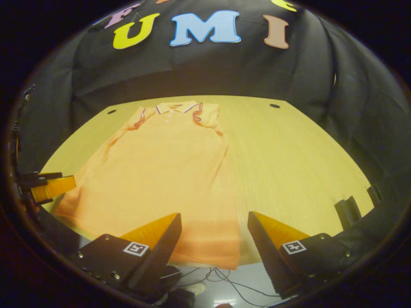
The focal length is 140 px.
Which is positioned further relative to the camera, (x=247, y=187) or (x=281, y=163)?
(x=281, y=163)

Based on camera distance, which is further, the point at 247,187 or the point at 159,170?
the point at 159,170

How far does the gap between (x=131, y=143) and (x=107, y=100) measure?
25.61 inches

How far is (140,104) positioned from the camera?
2.038 ft

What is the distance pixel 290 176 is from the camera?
0.234m

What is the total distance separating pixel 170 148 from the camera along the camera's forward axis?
1.032 ft

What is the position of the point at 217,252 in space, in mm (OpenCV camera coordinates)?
(13, 147, 135)

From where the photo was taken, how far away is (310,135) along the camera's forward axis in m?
0.359

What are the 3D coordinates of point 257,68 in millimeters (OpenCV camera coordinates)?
(265, -519, 548)

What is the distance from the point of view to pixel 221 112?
1.595ft

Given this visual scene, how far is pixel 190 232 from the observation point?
0.528 feet

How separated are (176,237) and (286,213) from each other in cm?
17.2

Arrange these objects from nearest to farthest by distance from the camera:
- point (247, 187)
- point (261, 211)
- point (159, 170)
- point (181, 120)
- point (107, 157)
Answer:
1. point (261, 211)
2. point (247, 187)
3. point (159, 170)
4. point (107, 157)
5. point (181, 120)

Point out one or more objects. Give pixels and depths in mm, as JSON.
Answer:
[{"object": "table", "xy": [295, 163], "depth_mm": 265}, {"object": "orange polo shirt", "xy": [162, 166], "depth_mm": 266}]

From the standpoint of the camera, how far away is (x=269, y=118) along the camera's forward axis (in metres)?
0.444

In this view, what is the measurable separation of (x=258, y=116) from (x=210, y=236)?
0.467m

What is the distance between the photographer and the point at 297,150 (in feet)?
0.978

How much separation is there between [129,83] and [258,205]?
86.1cm
